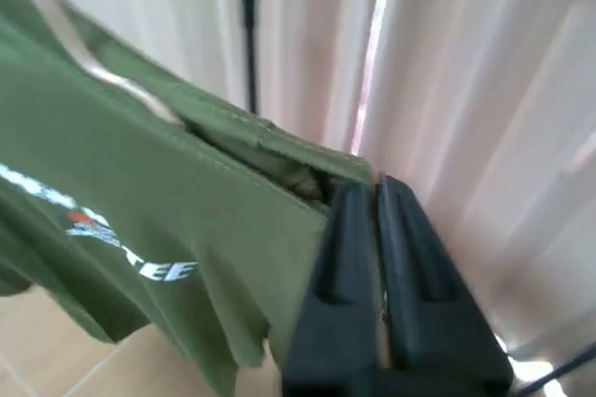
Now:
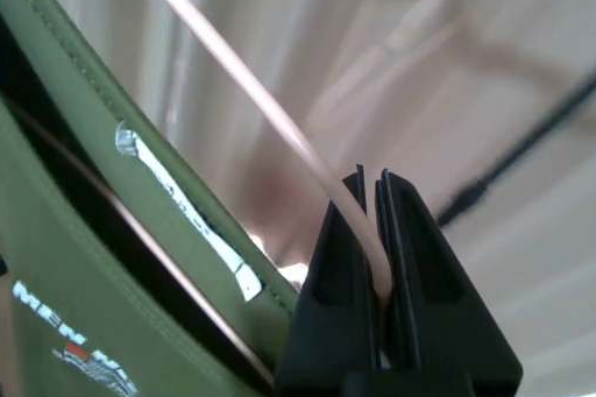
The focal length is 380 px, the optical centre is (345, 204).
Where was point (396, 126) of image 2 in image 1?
out of view
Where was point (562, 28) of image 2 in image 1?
out of view
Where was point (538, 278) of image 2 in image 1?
out of view
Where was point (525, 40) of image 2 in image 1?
out of view
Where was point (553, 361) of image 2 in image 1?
out of view
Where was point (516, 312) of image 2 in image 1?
out of view
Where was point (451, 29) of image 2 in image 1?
out of view
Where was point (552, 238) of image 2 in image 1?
out of view
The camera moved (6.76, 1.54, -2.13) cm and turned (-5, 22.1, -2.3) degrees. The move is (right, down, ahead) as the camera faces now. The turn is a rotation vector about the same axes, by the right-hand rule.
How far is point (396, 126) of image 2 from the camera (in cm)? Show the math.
In image 1: out of view, so can't triangulate
Estimated depth ≈ 72.8 cm
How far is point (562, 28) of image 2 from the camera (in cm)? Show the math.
In image 1: out of view, so can't triangulate
Estimated depth ≈ 54.8 cm
